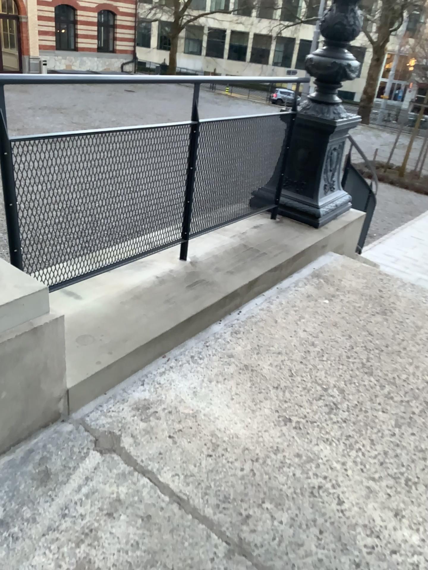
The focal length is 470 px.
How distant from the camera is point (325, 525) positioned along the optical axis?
155 centimetres

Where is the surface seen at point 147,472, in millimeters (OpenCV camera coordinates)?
(-233, 683, 1650)

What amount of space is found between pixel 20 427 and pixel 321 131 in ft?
9.15

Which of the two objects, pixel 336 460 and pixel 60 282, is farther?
pixel 60 282

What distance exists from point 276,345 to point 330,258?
4.47 ft

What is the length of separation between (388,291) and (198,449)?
6.37ft

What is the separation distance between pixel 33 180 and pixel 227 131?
1314mm

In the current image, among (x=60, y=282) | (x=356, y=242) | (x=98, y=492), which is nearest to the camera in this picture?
(x=98, y=492)

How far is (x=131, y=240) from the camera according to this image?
95.0 inches

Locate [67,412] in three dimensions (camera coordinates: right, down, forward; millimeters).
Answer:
(-571, 520, 1824)

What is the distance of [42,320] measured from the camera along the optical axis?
1.56 meters

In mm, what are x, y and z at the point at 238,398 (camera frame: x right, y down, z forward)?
(111, 525, 2049)

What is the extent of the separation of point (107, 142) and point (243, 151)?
1146mm

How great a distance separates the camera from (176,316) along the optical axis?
7.58ft

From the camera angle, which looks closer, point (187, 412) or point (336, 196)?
point (187, 412)

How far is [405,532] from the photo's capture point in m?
1.56

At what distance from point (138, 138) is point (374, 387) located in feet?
5.32

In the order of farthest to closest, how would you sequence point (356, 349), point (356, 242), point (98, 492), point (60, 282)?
point (356, 242), point (356, 349), point (60, 282), point (98, 492)

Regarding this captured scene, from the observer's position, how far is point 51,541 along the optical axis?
140 centimetres

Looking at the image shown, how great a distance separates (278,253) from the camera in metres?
3.09

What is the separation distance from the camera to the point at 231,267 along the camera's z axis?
2.85 m

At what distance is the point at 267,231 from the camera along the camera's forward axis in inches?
134

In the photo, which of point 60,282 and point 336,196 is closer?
point 60,282
